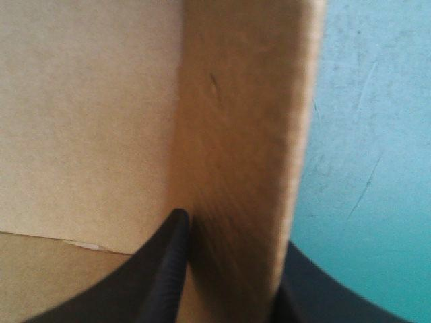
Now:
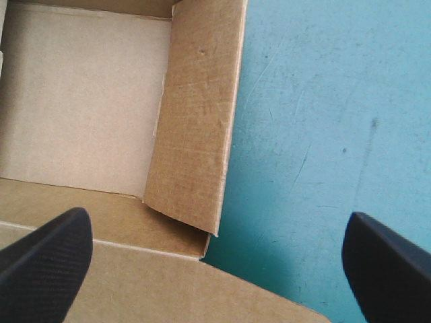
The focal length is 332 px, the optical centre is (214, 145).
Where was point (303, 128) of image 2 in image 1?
[370, 131]
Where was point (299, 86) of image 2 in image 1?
[368, 54]
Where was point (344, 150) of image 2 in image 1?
out of view
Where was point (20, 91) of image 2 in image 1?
out of view
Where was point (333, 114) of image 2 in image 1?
[424, 105]
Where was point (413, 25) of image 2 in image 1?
out of view
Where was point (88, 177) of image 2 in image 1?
[18, 218]
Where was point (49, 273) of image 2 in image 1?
on the gripper
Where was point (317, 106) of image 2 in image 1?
[398, 91]
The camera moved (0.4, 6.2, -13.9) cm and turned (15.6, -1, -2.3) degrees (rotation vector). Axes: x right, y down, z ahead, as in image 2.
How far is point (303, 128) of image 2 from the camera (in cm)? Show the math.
In image 1: (370, 131)
Lens distortion: small
Without the rotation = (370, 131) rotated by (-15.6, 1, 2.3) degrees = (380, 230)
Shift in y = 230 − 128 = 102 px
Pixels from centre = 230 − 145 = 85 px
Depth = (focal length × move down − pixels from centre × move ahead) ÷ shift = (332 × 6.2 − 85 × (-13.9)) ÷ 102 = (2058.4 − (-1181.5)) ÷ 102 = 3239.9 ÷ 102 = 31.8 cm
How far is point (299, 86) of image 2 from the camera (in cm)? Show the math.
In image 1: (368, 54)
Lens distortion: small
Without the rotation = (368, 54) rotated by (-15.6, 1, 2.3) degrees = (371, 152)
Shift in x = 371 − 299 = 72 px
Pixels from centre = 371 − 214 = 157 px
Depth = (focal length × move right − pixels from centre × move ahead) ÷ shift = (332 × 0.4 − 157 × (-13.9)) ÷ 72 = (132.8 − (-2182.3)) ÷ 72 = 2315.1 ÷ 72 = 32.2 cm
